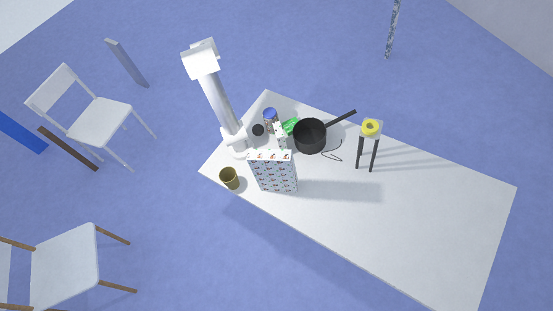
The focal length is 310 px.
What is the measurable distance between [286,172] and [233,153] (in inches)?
16.19

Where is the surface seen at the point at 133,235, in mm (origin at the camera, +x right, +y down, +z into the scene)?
(-1147, 639, 2445)

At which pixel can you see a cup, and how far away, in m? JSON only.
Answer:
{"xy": [228, 176], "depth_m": 1.528}

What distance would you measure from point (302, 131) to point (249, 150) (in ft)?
1.523

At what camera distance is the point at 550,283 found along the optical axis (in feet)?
6.064

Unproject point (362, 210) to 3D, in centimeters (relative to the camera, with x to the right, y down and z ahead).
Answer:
(38.7, 24.5, 137.4)

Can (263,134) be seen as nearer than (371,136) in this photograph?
No

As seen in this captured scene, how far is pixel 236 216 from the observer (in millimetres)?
2388

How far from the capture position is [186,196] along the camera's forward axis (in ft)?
8.373

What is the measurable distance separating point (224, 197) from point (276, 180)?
47.60 inches

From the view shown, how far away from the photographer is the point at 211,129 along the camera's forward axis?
288.7cm

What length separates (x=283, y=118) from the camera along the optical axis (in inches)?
67.43

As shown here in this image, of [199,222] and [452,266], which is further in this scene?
[199,222]

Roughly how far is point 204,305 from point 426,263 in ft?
4.967

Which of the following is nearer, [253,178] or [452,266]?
[452,266]

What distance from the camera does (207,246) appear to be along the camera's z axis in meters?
2.302

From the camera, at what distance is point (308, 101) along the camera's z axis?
113.25 inches

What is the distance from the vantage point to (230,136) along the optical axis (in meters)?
1.467

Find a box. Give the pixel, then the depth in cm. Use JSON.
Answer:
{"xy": [273, 169], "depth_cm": 129.2}
